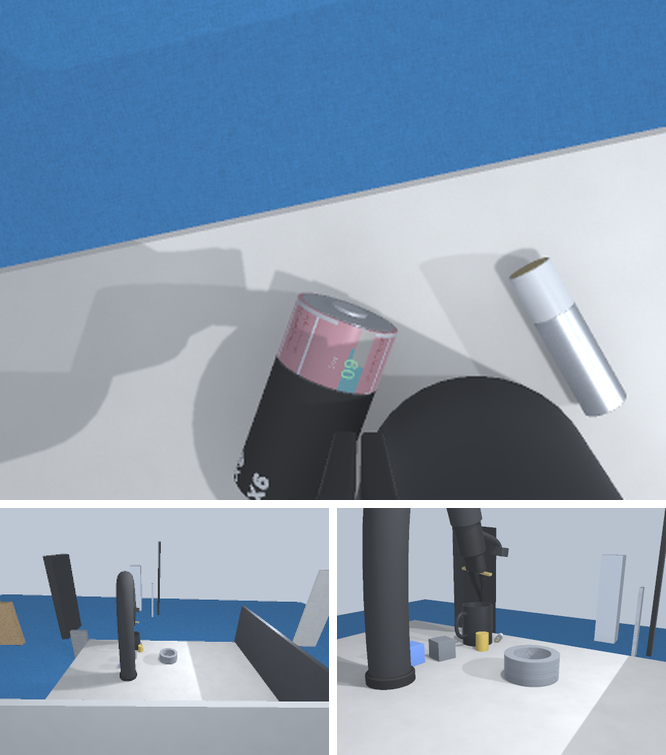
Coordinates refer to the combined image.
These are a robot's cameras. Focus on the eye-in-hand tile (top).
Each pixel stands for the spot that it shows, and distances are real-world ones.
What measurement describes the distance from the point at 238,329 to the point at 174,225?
3.125 feet

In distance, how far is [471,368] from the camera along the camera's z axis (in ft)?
0.72

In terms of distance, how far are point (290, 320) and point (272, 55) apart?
96.9 cm

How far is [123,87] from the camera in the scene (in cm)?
114.6

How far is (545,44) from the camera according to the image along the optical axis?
40.95 inches

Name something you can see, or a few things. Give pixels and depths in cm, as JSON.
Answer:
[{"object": "battery", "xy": [312, 400], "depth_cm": 19.4}, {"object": "mug", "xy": [516, 487], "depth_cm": 13.2}]

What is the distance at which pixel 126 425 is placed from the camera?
0.782 ft

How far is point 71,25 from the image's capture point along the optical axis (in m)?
1.15

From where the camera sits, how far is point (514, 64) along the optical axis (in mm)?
1049

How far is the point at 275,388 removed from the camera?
0.658ft

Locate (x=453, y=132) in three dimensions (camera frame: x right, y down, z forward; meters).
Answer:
(0.197, -0.190, 1.070)

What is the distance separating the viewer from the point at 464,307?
0.716 ft

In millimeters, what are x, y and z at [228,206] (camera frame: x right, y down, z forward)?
(-175, -72, 1134)
